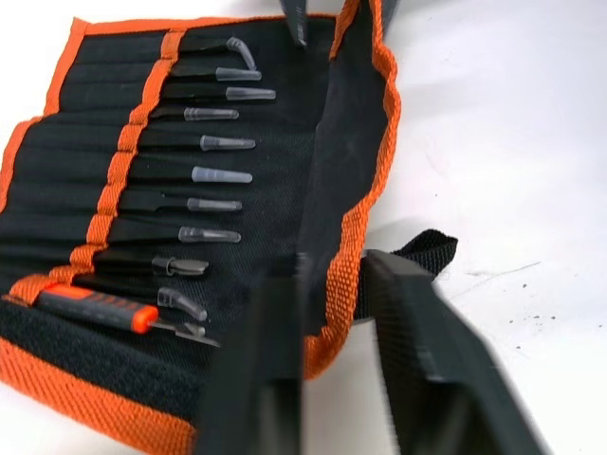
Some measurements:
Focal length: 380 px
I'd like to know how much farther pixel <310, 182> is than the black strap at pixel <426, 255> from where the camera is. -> 26 millimeters
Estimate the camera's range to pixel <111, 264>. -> 135 millimeters
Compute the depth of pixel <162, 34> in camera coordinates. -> 192 millimeters
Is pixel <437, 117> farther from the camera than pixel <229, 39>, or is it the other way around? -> pixel <229, 39>
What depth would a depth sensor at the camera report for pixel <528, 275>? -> 118 millimeters
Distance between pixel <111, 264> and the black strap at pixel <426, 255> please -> 110 millimeters
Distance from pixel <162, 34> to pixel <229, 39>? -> 40 millimeters
